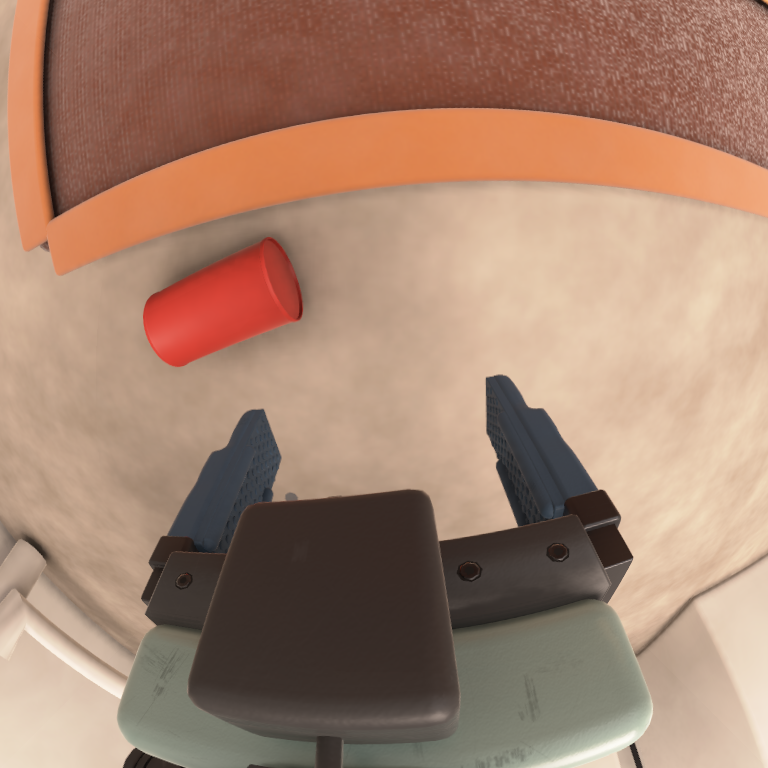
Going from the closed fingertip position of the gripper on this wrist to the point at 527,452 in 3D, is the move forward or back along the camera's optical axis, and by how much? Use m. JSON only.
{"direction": "back", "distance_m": 0.055}

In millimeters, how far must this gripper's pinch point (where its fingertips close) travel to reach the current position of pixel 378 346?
188

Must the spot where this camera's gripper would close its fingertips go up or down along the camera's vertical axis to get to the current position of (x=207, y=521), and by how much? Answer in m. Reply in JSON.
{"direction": "down", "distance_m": 0.025}

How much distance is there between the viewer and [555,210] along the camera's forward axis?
0.913 feet

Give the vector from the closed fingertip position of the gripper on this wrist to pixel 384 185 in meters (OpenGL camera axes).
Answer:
(0.003, 0.137, -0.044)

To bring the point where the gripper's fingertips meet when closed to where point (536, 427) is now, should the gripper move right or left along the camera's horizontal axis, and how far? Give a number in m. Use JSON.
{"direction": "right", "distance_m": 0.052}

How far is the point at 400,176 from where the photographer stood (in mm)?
197

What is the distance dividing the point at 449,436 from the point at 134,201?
1.189 ft

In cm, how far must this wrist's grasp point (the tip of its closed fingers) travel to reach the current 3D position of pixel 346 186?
14.3

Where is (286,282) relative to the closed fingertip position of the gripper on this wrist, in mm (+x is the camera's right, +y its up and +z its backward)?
(-76, 98, -126)

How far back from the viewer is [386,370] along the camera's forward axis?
1.149ft

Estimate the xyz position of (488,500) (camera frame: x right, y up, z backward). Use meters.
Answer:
(0.132, -0.148, -0.436)

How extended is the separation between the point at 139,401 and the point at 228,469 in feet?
1.106

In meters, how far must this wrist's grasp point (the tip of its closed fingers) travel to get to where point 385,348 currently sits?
0.189

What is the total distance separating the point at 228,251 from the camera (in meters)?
0.292

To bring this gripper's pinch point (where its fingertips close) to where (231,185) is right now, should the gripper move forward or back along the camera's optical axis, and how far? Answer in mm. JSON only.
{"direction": "forward", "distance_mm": 37}

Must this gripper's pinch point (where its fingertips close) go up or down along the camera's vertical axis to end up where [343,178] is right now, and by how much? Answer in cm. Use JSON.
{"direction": "up", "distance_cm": 14.0}

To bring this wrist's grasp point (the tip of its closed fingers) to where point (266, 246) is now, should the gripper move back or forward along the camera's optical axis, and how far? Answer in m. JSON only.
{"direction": "forward", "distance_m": 0.099}

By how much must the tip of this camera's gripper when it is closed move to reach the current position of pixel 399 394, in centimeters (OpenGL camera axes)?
(1.8, 0.5, -20.5)

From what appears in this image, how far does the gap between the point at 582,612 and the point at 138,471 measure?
1.724ft
